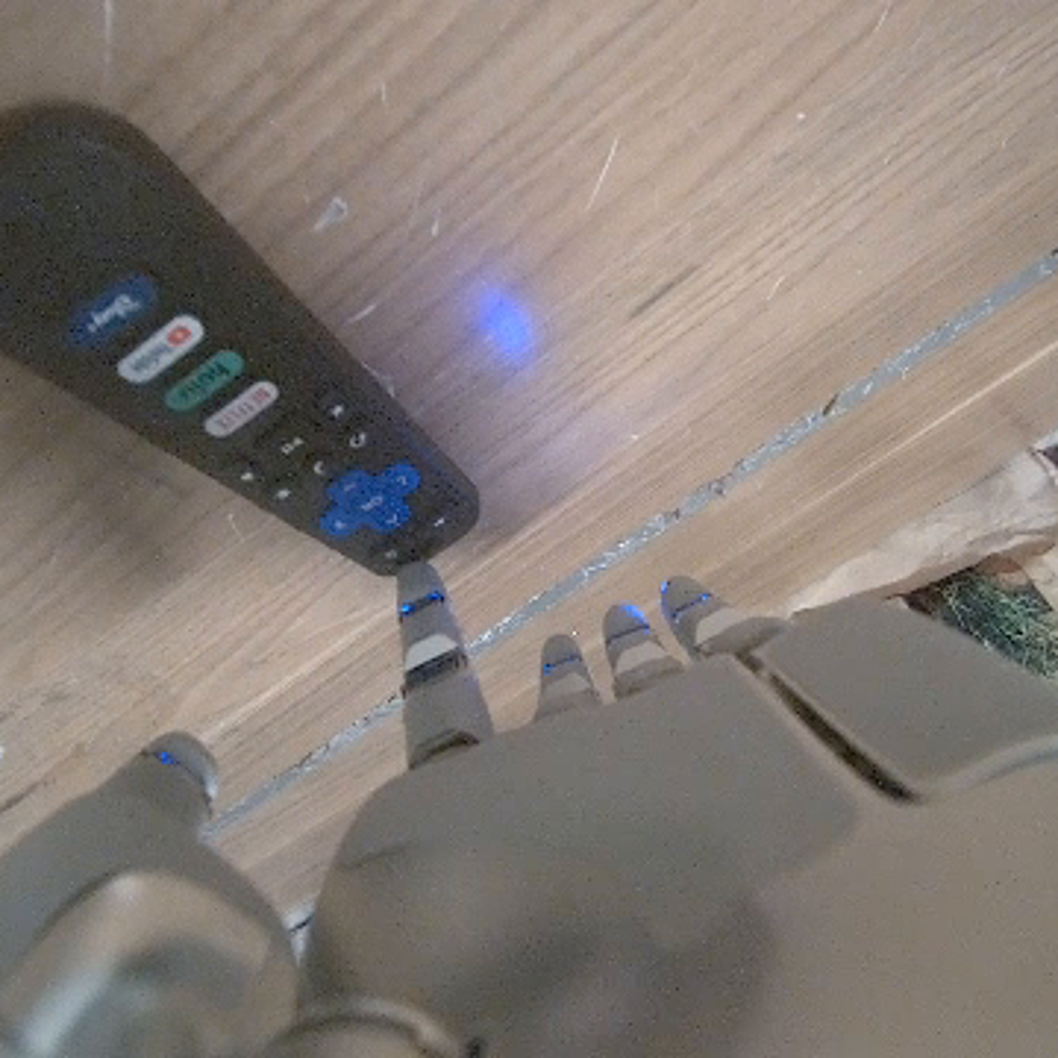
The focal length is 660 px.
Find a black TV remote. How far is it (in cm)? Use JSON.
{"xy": [74, 254], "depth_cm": 10.3}
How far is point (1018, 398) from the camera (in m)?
0.406
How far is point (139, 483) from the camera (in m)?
0.160
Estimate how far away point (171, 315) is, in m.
0.116
